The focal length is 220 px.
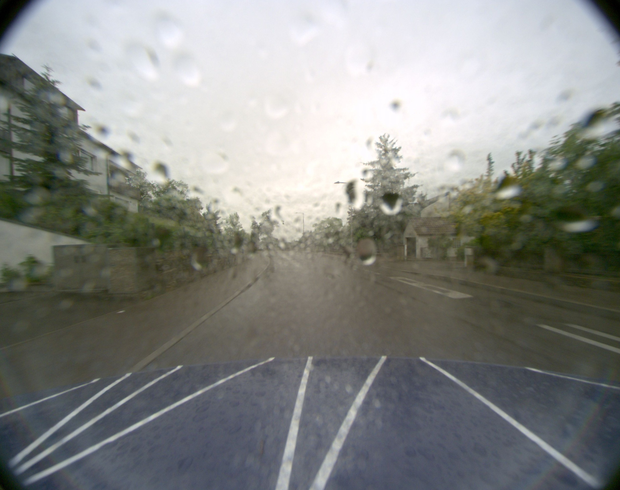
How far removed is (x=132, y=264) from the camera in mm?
5919

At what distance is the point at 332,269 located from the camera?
15.0 meters

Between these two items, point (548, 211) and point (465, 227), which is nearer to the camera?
point (548, 211)

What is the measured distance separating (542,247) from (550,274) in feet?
3.02

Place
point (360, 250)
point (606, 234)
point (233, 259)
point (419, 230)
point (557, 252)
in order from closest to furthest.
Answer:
point (606, 234)
point (557, 252)
point (233, 259)
point (419, 230)
point (360, 250)

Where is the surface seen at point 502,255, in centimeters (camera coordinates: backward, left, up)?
(-923, -810, -34)

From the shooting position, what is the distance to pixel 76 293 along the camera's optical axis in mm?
5862

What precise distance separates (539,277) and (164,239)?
46.0ft

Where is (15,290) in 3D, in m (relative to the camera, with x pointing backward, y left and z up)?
(-5.78, 7.86, -1.15)

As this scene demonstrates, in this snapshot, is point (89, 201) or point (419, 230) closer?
point (89, 201)

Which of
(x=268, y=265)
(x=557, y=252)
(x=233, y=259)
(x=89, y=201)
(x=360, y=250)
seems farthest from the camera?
(x=360, y=250)

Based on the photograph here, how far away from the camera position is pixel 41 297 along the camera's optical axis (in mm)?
5827

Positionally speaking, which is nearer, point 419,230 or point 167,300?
point 167,300

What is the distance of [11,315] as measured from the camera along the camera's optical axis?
459cm

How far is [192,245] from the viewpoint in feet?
35.1

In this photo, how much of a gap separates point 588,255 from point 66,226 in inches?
635

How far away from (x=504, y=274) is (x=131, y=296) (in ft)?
43.4

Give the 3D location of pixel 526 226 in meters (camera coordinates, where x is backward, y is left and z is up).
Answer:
(-8.14, -8.05, 0.79)

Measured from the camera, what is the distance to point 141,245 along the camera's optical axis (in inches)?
297

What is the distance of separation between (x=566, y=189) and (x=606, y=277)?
344cm

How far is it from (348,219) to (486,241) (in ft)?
97.5

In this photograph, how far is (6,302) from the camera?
5519mm

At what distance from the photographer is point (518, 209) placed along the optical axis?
8.27m
